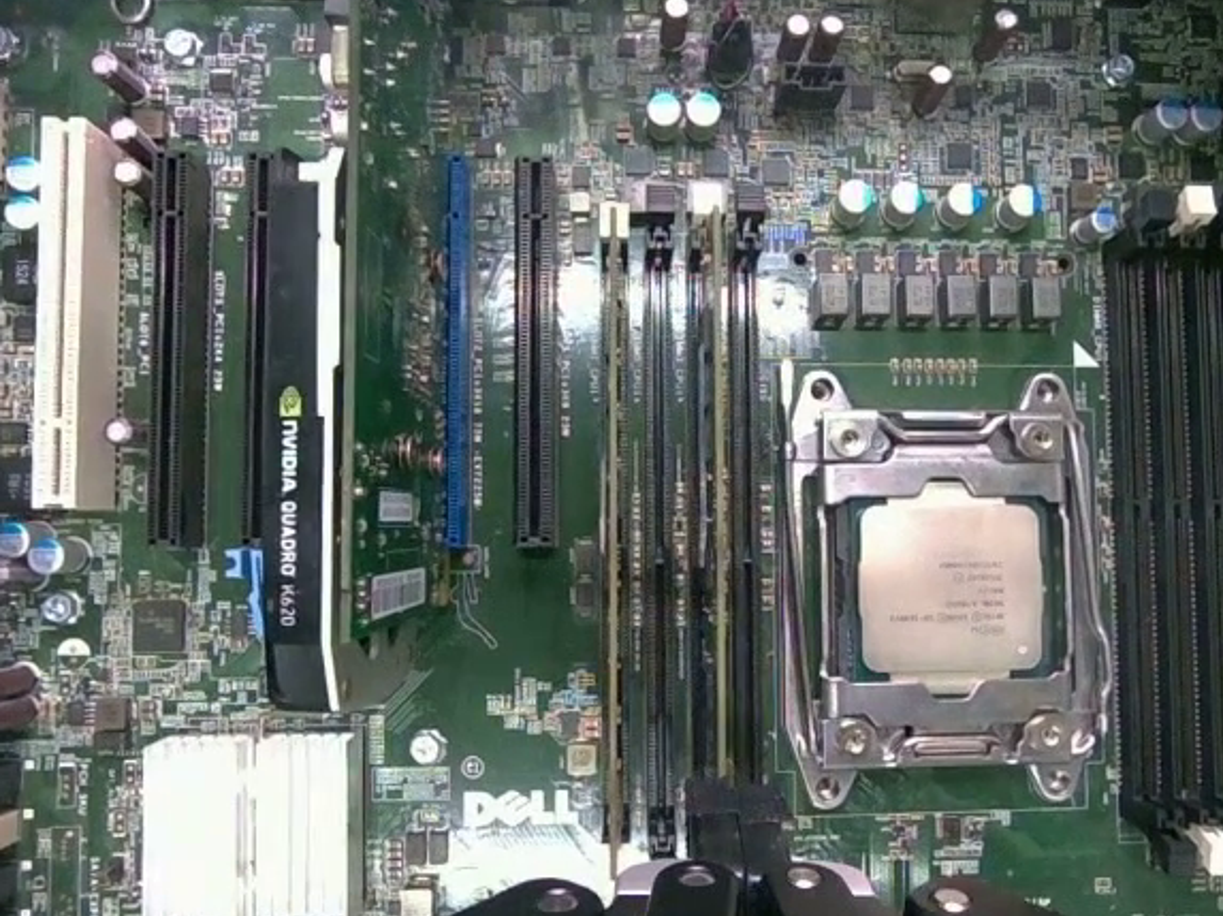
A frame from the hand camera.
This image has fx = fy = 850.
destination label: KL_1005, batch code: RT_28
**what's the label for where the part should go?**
KL_1005

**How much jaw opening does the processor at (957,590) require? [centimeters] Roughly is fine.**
~4 cm.

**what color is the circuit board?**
green

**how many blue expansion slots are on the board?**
just one

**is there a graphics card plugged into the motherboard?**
yes, there is

